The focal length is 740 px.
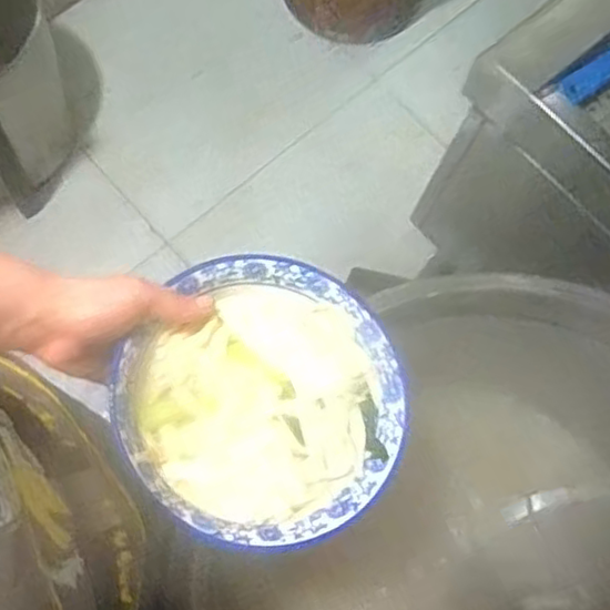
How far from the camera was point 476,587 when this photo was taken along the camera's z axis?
777 mm

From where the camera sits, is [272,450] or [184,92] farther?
[184,92]

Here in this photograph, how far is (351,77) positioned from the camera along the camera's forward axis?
165.6cm

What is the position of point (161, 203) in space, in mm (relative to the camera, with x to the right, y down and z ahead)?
(-305, -210, 1511)

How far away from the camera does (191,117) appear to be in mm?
1602

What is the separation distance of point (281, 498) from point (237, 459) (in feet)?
0.132

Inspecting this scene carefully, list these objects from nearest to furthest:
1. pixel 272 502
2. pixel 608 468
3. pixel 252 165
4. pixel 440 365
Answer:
1. pixel 272 502
2. pixel 608 468
3. pixel 440 365
4. pixel 252 165

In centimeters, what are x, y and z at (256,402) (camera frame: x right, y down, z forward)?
(-3.7, 7.0, 52.1)

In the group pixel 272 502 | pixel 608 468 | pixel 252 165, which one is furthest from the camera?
pixel 252 165

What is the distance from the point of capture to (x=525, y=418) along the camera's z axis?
2.757ft

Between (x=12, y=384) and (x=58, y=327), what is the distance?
5.5 cm

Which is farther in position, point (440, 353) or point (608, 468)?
point (440, 353)

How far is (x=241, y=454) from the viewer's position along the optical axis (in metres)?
0.513

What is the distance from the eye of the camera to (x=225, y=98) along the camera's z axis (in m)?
1.637

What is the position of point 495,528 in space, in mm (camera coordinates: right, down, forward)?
(196, 238, 802)

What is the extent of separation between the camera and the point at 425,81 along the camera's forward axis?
64.11 inches

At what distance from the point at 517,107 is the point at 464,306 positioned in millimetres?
265

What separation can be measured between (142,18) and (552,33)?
110.6 cm

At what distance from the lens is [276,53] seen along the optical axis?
167.7 centimetres

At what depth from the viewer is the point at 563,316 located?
66.2 centimetres

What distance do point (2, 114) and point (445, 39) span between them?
95.3cm

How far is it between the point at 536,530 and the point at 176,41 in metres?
1.304

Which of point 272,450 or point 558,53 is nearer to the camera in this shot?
point 272,450
